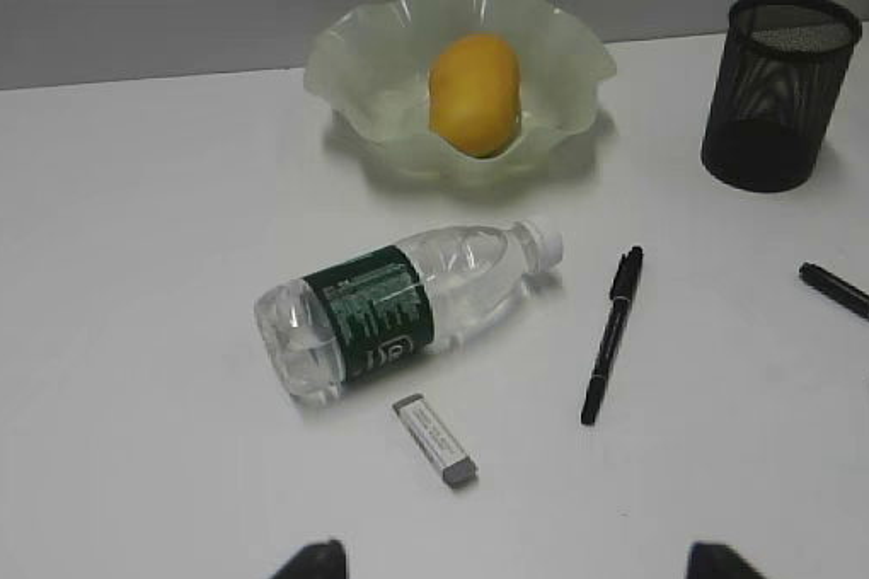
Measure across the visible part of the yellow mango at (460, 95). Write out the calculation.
Real span ~ 6.0 cm
Edge pixels: (430, 95), (518, 95)
Span in pixels = 518 - 430 = 88 px
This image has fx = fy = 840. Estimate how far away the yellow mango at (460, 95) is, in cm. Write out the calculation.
Depth = focal length * real span / span in pixels = 840 * 6.0 / 88 = 57.3 cm
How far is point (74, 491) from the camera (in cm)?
40.9
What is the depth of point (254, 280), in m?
0.512
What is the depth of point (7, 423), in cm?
43.7
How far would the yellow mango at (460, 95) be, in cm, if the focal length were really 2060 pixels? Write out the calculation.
Depth = focal length * real span / span in pixels = 2060 * 6.0 / 88 = 140.5 cm
